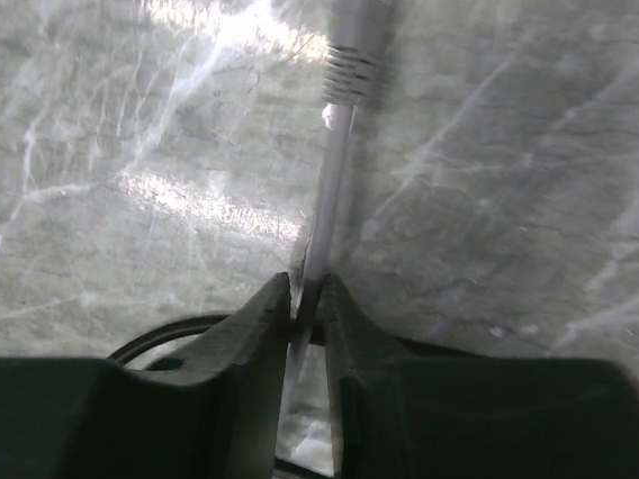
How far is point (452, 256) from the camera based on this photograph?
0.480 feet

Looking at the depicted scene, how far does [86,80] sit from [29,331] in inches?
4.31

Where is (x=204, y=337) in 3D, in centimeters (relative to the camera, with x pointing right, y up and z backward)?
(-2.4, -2.0, -9.1)

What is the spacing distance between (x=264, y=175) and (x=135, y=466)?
116 millimetres

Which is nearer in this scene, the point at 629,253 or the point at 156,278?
the point at 629,253

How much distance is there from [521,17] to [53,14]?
14.4cm

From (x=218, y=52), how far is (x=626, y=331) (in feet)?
0.525

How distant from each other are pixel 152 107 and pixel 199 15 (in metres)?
0.033

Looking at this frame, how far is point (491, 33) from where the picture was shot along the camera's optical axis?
0.123 meters

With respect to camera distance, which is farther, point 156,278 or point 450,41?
point 156,278

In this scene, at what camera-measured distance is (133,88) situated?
0.144m

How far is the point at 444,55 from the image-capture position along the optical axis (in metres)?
0.127

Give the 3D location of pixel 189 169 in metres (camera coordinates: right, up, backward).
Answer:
(-0.044, 0.024, -0.151)

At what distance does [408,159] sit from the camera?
138mm

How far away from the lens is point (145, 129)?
0.148m

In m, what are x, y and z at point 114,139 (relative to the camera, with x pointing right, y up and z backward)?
(-0.071, 0.034, -0.151)

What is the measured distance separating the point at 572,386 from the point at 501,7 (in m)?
0.120

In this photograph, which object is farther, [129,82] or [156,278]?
[156,278]

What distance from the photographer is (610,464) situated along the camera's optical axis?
2.9 cm

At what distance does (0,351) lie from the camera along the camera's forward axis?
192 mm

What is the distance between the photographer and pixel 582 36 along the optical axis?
0.120m
